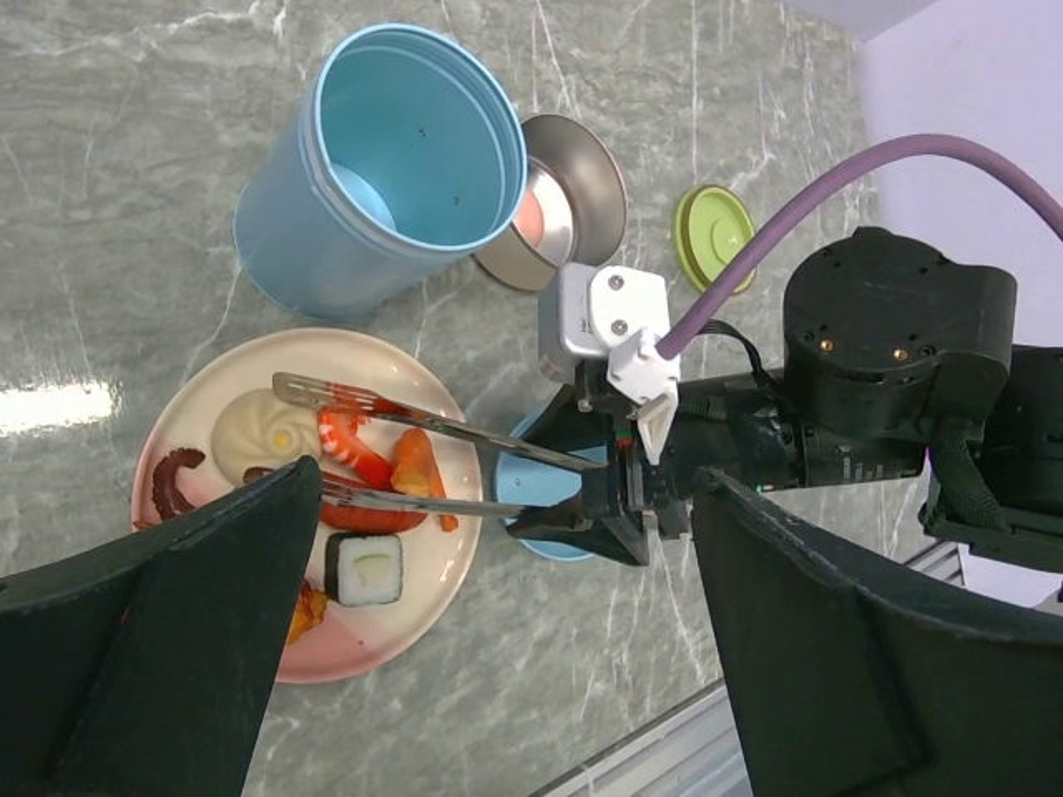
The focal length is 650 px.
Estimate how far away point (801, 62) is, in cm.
78.8
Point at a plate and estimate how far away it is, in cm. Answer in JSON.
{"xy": [356, 640], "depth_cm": 39.6}
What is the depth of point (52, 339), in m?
0.329
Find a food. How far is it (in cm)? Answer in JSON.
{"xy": [362, 565], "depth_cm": 38.0}
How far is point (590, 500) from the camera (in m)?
0.273
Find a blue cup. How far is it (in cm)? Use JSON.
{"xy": [396, 170], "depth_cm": 40.1}
